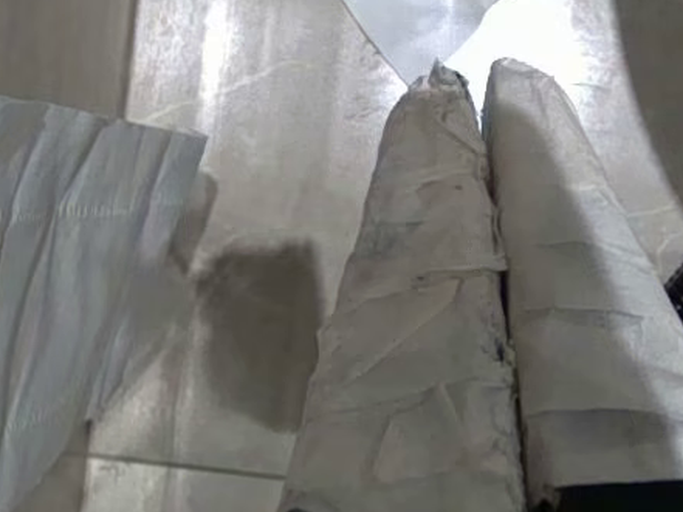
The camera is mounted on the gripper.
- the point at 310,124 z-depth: 614mm
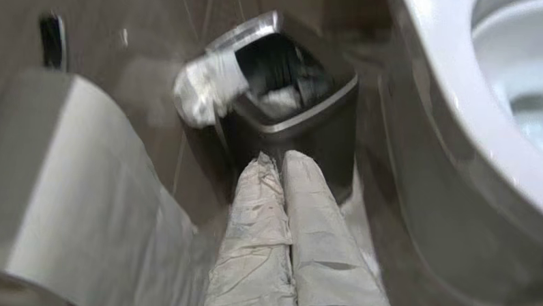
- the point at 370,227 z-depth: 839mm
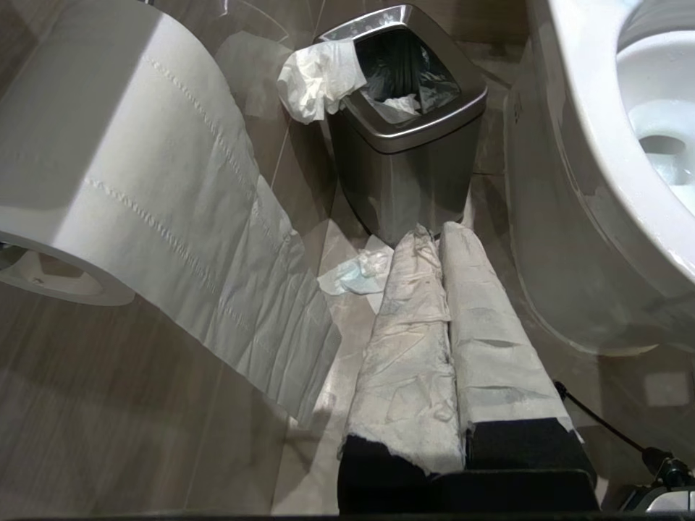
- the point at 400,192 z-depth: 670mm
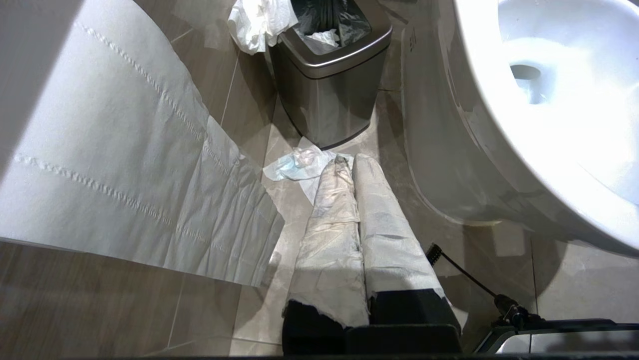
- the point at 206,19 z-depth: 410mm
